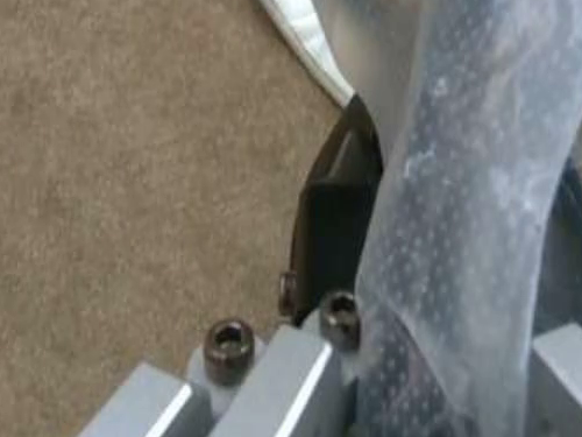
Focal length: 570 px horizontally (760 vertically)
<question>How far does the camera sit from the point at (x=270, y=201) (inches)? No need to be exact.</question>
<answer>Maybe 18 inches.</answer>
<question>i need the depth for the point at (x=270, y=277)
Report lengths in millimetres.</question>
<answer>Looks like 441 millimetres.</answer>
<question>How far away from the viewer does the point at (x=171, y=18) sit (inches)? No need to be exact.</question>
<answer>I'd estimate 18 inches.</answer>
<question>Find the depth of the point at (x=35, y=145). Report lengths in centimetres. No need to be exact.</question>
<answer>Looks like 39 centimetres.</answer>
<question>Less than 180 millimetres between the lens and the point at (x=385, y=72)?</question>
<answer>Yes</answer>
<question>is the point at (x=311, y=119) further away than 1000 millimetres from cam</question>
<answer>No</answer>
